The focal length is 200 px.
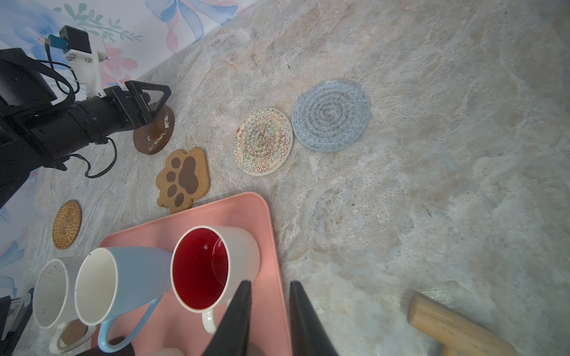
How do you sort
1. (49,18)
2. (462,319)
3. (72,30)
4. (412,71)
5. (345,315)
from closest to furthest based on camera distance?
1. (462,319)
2. (345,315)
3. (412,71)
4. (72,30)
5. (49,18)

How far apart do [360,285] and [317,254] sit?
5.8cm

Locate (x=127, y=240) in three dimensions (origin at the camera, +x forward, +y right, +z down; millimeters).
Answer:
(393, -284, 114)

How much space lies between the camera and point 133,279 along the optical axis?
10.09 inches

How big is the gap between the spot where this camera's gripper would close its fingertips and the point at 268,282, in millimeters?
196

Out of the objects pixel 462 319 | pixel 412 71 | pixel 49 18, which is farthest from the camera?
pixel 49 18

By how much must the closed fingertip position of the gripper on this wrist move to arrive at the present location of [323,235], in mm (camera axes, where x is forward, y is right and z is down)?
(169, 66, 20)

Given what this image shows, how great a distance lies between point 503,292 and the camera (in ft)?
0.644

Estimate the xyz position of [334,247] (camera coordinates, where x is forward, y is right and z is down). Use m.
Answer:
(0.256, 0.080, 0.083)

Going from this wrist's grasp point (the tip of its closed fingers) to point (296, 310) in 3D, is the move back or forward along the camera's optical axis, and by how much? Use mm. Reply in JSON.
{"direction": "back", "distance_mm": 21}

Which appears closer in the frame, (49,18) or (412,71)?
(412,71)

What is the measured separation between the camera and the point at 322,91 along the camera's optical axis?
0.301 meters

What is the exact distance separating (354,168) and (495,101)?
16.4cm

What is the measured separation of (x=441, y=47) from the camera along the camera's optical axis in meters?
0.258

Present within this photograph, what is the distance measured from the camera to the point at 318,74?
1.045ft

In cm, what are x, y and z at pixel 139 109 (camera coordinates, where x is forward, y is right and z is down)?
(35.0, -23.2, -11.2)

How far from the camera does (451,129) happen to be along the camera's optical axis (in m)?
0.236

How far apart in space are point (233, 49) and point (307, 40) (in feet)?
0.503

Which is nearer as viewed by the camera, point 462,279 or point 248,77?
point 462,279

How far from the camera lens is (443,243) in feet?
0.714

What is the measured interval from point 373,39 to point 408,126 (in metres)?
0.138

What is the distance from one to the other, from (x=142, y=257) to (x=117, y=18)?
444 millimetres

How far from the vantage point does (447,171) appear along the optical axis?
9.04 inches

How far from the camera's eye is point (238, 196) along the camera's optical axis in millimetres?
311

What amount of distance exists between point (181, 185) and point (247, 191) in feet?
0.458

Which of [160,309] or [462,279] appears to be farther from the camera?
[160,309]

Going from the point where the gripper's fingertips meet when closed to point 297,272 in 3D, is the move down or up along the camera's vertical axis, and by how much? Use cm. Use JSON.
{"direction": "down", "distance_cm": 6.7}
